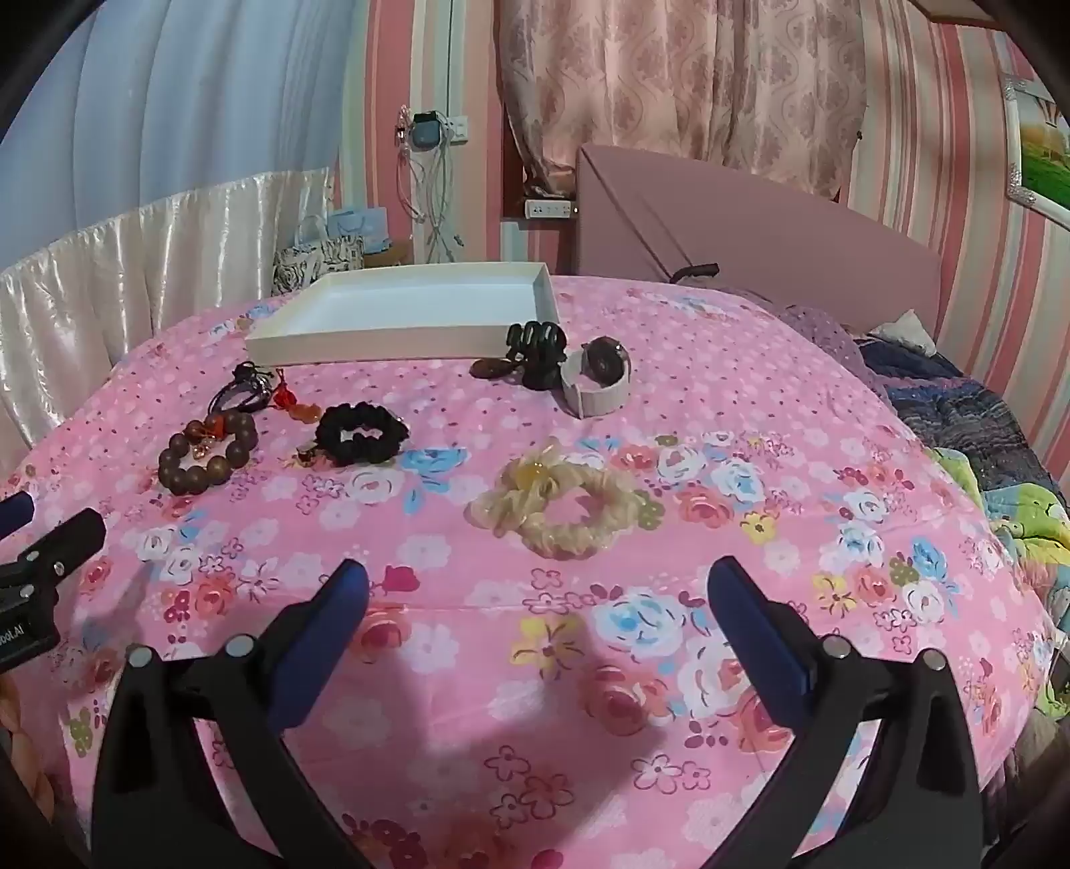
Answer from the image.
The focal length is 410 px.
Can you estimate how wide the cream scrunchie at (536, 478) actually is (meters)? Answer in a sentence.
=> Width-wise, the cream scrunchie at (536, 478) comes in at 0.049 m.
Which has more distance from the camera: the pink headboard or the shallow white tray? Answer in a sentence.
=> Of the two, the shallow white tray and the pink headboard, the farther is the pink headboard.
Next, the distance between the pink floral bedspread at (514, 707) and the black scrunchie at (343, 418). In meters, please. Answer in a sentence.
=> Taking depth into account, the pink floral bedspread at (514, 707) and the black scrunchie at (343, 418) are 0.216 m apart.
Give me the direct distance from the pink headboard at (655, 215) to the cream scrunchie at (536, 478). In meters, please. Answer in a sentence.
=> From the pink headboard at (655, 215) to the cream scrunchie at (536, 478) it is 1.210 m.
